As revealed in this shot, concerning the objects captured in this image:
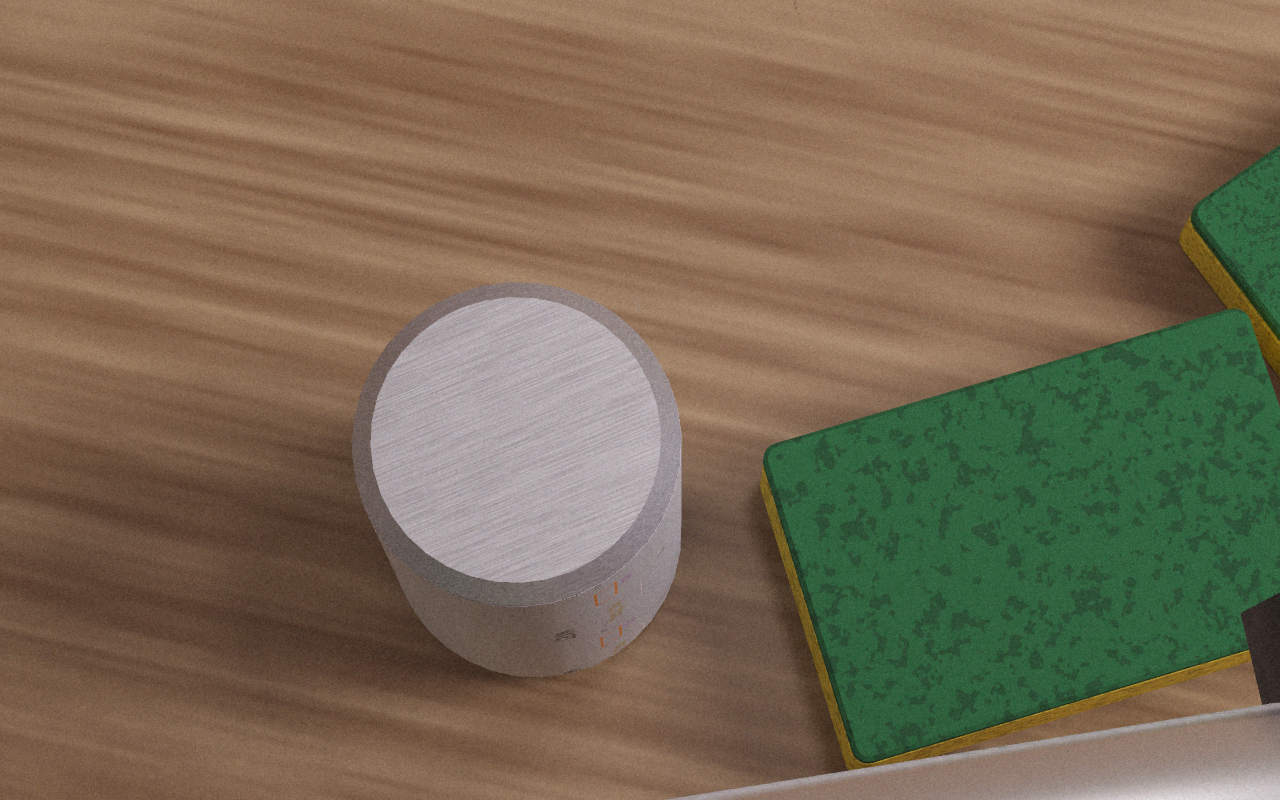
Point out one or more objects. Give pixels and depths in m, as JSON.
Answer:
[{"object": "sponge", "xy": [1034, 539], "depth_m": 0.870}]

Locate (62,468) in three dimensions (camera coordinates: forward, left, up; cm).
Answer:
(91.3, 13.3, -1.6)

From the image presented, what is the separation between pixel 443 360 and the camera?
0.79m

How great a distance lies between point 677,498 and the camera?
81.7 cm

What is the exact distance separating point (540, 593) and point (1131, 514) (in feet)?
0.51

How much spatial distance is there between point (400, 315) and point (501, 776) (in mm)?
110

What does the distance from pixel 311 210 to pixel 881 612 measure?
168mm

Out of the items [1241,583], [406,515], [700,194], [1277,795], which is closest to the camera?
[1277,795]

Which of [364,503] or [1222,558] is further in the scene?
[1222,558]

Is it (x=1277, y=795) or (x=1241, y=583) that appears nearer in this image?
(x=1277, y=795)

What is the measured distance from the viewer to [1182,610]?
86.7 cm

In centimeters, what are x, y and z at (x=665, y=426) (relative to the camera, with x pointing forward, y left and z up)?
(79.1, -0.5, -0.5)

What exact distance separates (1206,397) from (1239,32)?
0.10 m

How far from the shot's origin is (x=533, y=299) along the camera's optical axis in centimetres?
79.5

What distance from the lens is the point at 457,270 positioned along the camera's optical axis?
0.92 meters

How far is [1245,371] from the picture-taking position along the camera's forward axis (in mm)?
877

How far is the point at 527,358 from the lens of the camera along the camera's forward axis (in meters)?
0.79

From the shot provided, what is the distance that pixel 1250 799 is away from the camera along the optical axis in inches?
17.45
